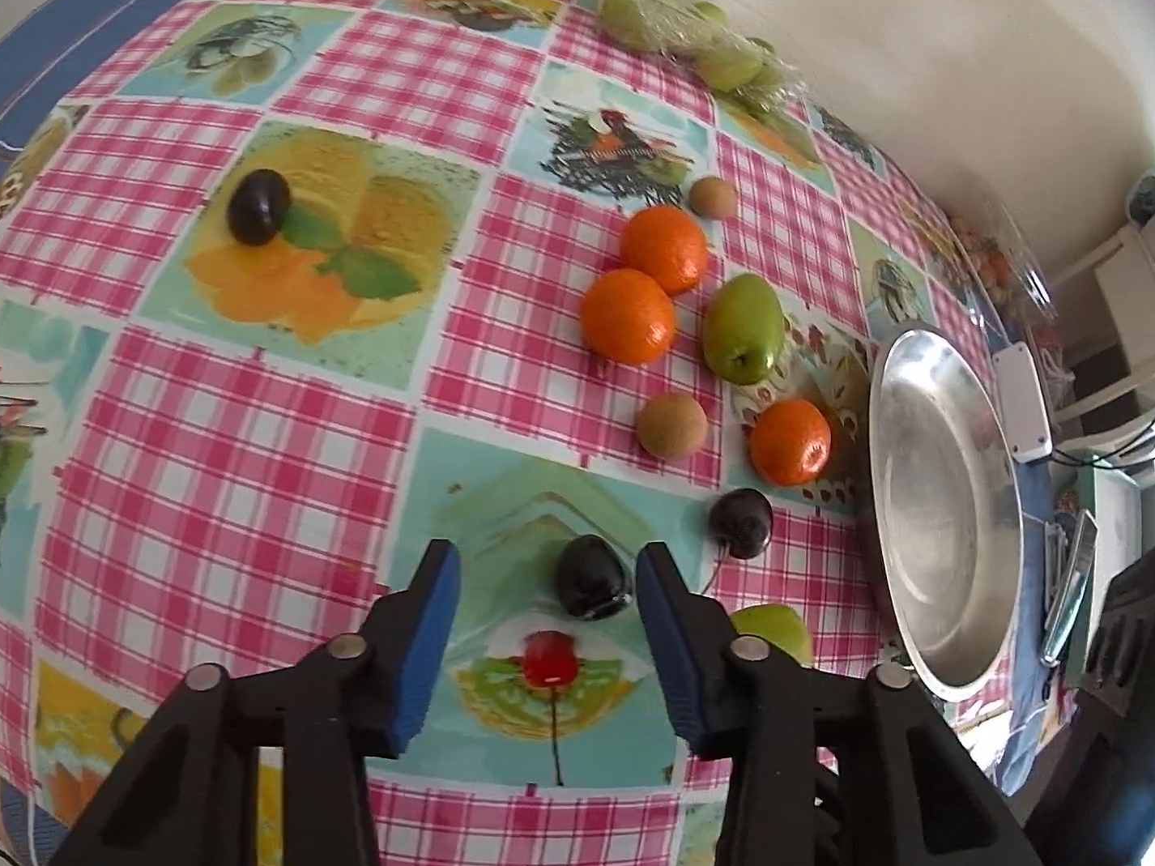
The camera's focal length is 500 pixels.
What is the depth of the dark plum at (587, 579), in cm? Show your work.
Real span: about 2.3 cm
Opposite edges: (555, 596), (623, 562)
Span in the image = sqrt((623 - 555)^2 + (596 - 562)^2) = 76 px
Distance = focal length * real span / span in the image = 500 * 2.3 / 76 = 15.1 cm
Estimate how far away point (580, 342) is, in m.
0.196
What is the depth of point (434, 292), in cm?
18.2
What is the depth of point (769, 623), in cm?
14.0
